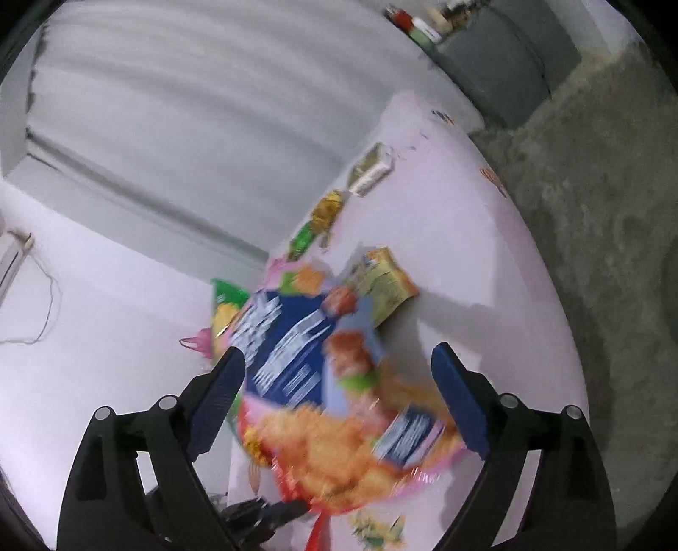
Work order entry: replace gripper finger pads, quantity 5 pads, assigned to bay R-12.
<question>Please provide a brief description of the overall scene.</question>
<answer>A dark gripper is positioned around a large, colourful printed packet above a pale, patterned surface. Several smaller packets and other items lie further along that surface. A pale curtain hangs on one side, and a grey floor is visible on the other.</answer>
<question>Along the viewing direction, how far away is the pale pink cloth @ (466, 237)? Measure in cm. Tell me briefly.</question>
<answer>18.6 centimetres or so.</answer>
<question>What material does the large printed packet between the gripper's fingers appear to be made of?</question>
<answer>It appears to be made of thin, flexible plastic film.</answer>
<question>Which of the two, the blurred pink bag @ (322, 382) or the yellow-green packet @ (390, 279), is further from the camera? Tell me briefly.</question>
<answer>The yellow-green packet, by depth.</answer>
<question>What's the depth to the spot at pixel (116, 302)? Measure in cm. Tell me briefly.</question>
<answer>Close to 121.4 centimetres.</answer>
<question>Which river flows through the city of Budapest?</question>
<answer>The Danube.</answer>
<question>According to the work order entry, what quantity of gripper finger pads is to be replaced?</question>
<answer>The work order specifies 5 pads.</answer>
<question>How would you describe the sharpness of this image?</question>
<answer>Somewhat blurred, with soft detail.</answer>
